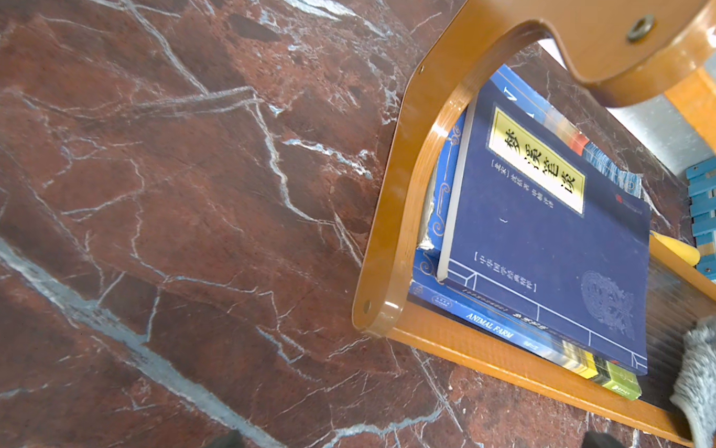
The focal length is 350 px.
(1) What distance separates the spot at pixel 40,200 from the camera?
[a] 157 millimetres [b] 104 millimetres
Solution: [a]
(2) What depth would a depth sensor at the camera report for the spot at pixel 485,330?
[a] 197 millimetres [b] 423 millimetres [c] 91 millimetres [d] 43 millimetres
Solution: [a]
(3) Tell me if the spot at pixel 432,274 is beyond 400 millimetres from the camera.
[a] Yes [b] No
Solution: [b]
(4) Compute the depth of the spot at pixel 629,98 in camera coordinates.
[a] 174 millimetres [b] 84 millimetres
Solution: [b]
(5) How far off is the spot at pixel 555,345 from whoever took this picture?
[a] 305 millimetres [b] 457 millimetres [c] 203 millimetres
Solution: [c]
(6) Let me know the depth of the spot at pixel 372,218.
[a] 218 millimetres [b] 343 millimetres
Solution: [a]
(7) The spot at pixel 555,345 from the spot at pixel 40,200, distance?
[a] 262 millimetres [b] 549 millimetres
Solution: [a]
(8) What's the distance from my viewpoint to the spot at pixel 405,80?
[a] 514 millimetres [b] 81 millimetres [c] 150 millimetres [d] 277 millimetres
Solution: [d]
